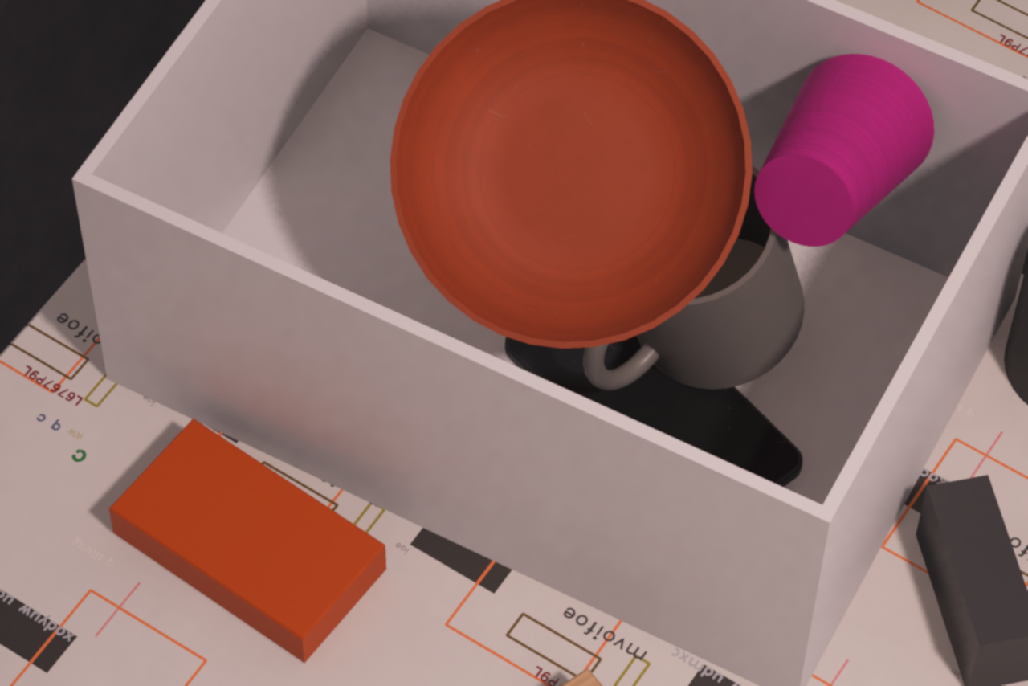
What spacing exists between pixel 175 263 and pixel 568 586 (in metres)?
0.244

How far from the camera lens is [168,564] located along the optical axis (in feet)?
5.142

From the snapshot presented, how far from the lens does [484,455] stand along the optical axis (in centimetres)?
150.1

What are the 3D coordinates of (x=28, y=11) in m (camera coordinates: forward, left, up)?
(1.998, 0.296, 0.202)

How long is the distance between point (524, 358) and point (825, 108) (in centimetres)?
20.8

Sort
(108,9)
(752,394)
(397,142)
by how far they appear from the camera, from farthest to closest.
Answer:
(108,9), (752,394), (397,142)

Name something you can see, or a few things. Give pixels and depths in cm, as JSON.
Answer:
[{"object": "bowl", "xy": [571, 169], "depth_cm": 155.4}, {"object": "box", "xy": [248, 540], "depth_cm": 155.5}]

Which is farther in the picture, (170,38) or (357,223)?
(170,38)

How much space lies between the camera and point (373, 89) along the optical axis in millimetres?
1730

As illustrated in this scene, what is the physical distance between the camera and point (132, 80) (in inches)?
85.36

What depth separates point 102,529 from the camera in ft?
5.203

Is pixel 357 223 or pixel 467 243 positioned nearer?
pixel 467 243

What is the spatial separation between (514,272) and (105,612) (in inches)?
9.98

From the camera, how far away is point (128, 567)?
157.5 centimetres

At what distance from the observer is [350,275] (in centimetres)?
166.5

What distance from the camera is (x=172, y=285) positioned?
152.3 cm

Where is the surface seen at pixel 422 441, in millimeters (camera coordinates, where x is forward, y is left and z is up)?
(1520, 42, -46)

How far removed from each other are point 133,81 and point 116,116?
26 millimetres
